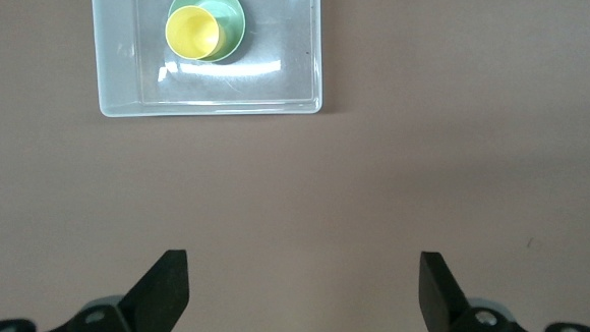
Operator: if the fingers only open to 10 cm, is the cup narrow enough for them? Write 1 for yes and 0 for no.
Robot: 1
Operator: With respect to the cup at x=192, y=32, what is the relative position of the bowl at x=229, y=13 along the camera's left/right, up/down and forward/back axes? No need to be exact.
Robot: right by 4 cm / up by 5 cm / forward by 7 cm
